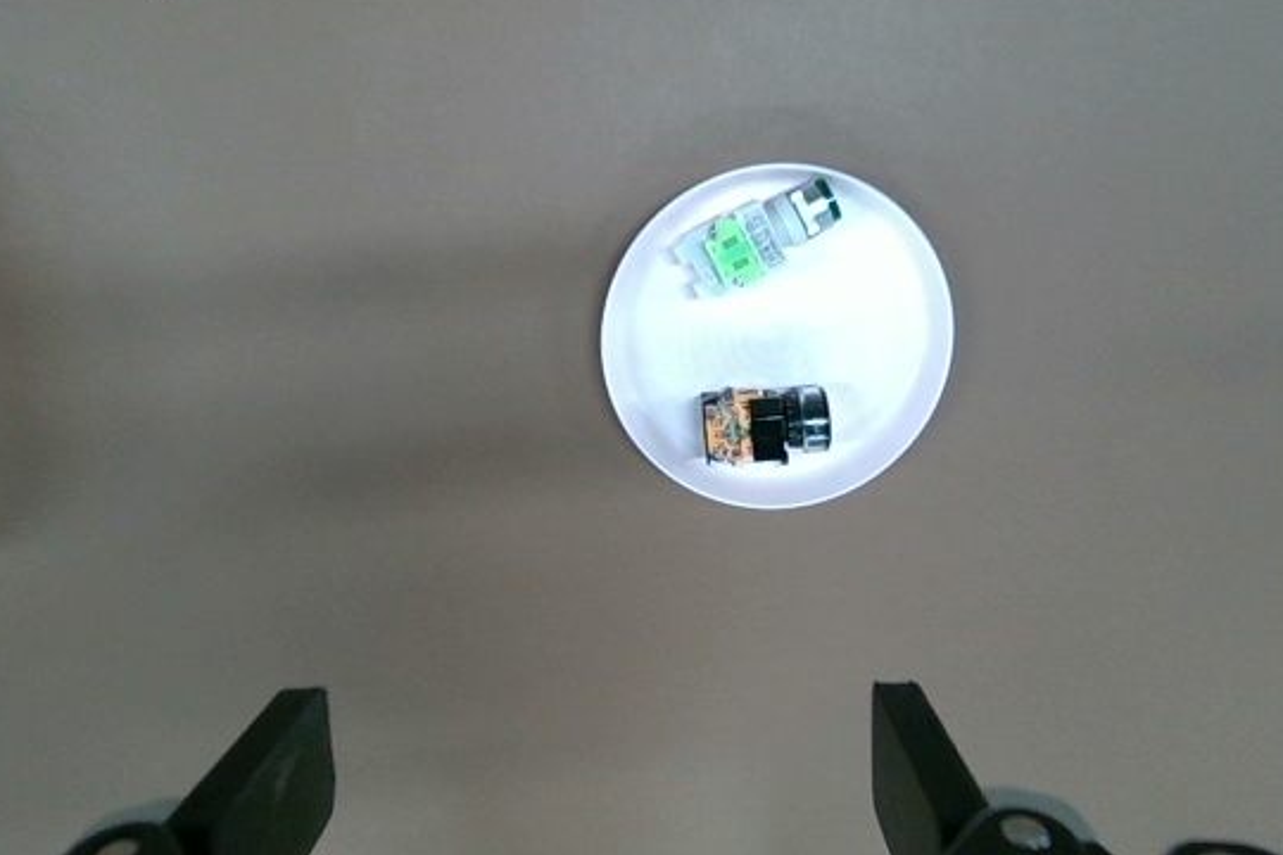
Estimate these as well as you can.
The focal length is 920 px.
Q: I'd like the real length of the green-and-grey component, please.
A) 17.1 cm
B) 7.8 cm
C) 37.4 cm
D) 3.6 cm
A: B
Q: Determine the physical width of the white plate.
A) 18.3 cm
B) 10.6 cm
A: A
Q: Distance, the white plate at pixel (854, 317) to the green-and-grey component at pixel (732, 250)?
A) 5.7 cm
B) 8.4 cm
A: B
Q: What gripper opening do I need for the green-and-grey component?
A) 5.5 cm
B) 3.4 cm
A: B
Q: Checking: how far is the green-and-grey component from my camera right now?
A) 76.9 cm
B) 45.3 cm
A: B
